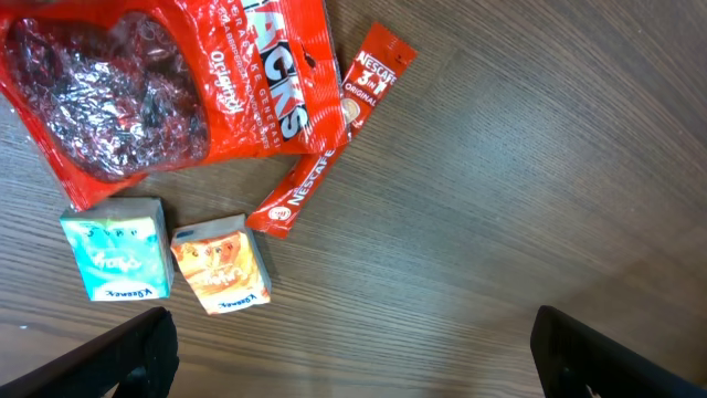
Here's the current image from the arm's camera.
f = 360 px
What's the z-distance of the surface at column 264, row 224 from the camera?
25.1 centimeters or so.
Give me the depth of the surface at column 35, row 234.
Around 23.5 centimeters.
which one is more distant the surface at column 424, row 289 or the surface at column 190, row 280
The surface at column 424, row 289 is further away.
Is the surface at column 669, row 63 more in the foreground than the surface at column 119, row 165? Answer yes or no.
no
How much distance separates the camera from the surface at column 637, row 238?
The depth is 38.8 centimeters.
